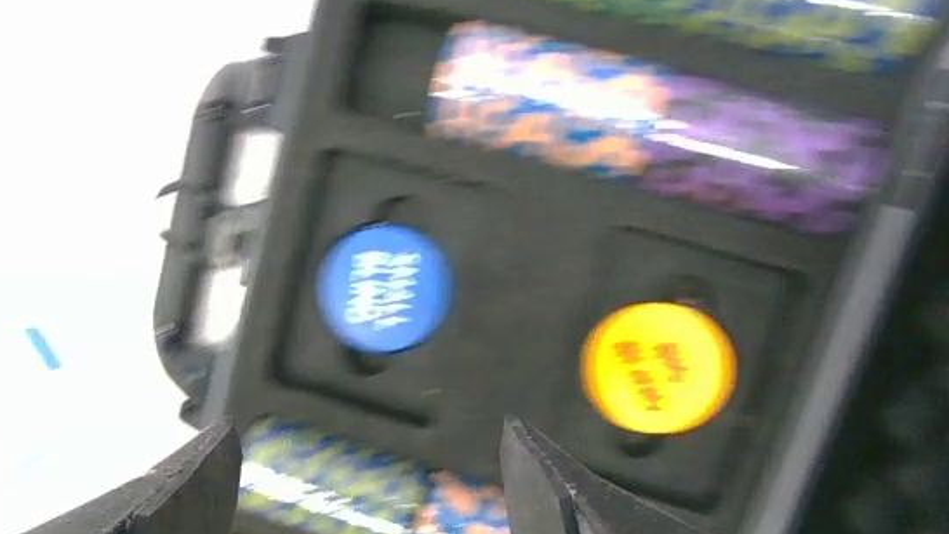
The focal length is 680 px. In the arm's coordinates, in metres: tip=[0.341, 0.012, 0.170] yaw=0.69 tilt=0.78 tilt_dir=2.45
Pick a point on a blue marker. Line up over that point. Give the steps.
Blue marker: pixel (383, 282)
Where the gripper would land: (435, 364)
Offset right in the picture: about -0.021 m
Offset up in the picture: about 0.031 m
Picture right, in the arm's axes = (cos(yaw), sin(yaw)) = (cos(0.69), sin(0.69)) = (0.771, 0.637)
Picture up, in the arm's axes = (-sin(yaw), cos(yaw)) = (-0.637, 0.771)
Move = offset right * picture right + offset up * picture up = -0.021 * (0.771, 0.637) + 0.031 * (-0.637, 0.771) = (-0.036, 0.011) m
Target = tip + move = (0.341, 0.012) + (-0.036, 0.011) = (0.305, 0.023) m
Length of the move = sqrt((-0.036)^2 + 0.011^2) = 0.038 m
Lined up before moving (within 0.02 m)? 0.038 >= 0.02, so no
